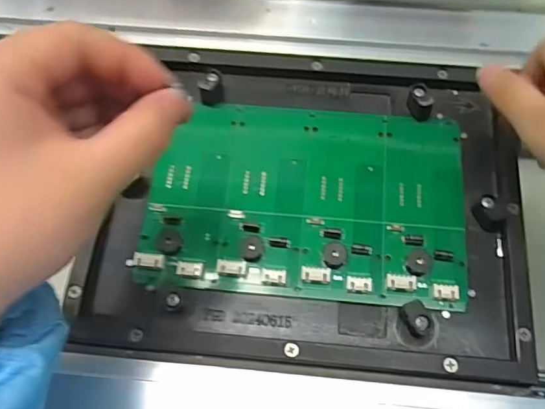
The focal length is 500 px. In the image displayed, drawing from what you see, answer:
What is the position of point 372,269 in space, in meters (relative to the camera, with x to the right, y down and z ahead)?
(0.055, 0.036, 0.270)

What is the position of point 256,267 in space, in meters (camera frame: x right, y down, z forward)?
(-0.009, 0.034, 0.273)

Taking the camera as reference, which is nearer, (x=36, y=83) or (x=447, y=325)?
(x=36, y=83)

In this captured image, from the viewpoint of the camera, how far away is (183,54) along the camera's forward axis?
32.6 cm

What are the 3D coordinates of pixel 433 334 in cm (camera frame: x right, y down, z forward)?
(8.4, 6.7, 25.5)

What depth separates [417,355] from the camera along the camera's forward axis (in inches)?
9.63

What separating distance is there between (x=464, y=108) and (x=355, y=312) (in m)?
0.15

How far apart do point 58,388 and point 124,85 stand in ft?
0.60

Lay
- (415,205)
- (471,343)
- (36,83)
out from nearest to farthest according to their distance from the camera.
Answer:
(36,83), (471,343), (415,205)

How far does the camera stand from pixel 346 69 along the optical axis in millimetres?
321

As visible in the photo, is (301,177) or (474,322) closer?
(474,322)

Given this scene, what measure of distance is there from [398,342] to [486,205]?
0.09 m

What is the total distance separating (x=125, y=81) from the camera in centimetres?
18.4

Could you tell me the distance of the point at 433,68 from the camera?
31.5 centimetres

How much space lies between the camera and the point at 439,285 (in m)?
0.26

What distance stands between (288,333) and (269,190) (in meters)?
0.08

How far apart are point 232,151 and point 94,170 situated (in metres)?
0.15

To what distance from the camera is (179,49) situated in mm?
331

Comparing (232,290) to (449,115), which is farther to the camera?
(449,115)

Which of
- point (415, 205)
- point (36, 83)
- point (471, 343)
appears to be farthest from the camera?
point (415, 205)

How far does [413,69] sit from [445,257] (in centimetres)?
12.5

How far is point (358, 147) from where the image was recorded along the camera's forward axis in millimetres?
302

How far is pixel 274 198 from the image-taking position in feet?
0.95
